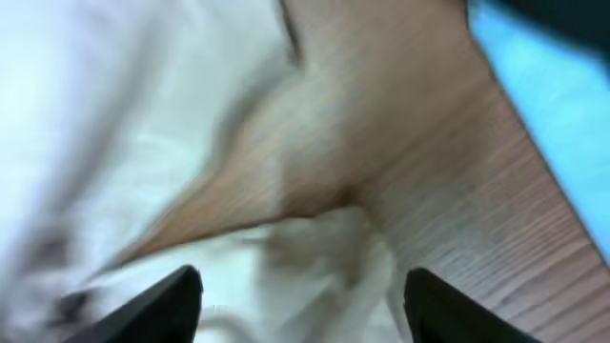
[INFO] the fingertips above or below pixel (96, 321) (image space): above
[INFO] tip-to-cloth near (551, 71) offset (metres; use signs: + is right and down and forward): (0.120, -0.053, 0.083)
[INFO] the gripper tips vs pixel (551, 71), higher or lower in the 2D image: lower
